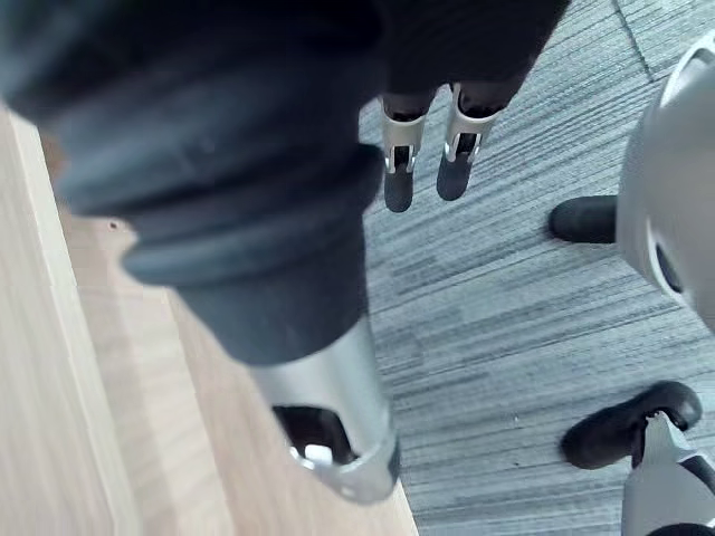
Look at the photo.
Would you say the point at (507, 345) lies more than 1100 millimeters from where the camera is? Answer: no
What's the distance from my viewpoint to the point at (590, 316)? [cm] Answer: I'd say 50.8 centimeters.
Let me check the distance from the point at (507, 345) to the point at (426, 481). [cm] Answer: Close to 29.1 centimeters.
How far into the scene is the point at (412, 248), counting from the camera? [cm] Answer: Roughly 60.6 centimeters from the viewpoint.
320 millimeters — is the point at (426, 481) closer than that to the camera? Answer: no
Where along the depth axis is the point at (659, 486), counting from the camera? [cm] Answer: Its depth is about 31.1 centimeters.
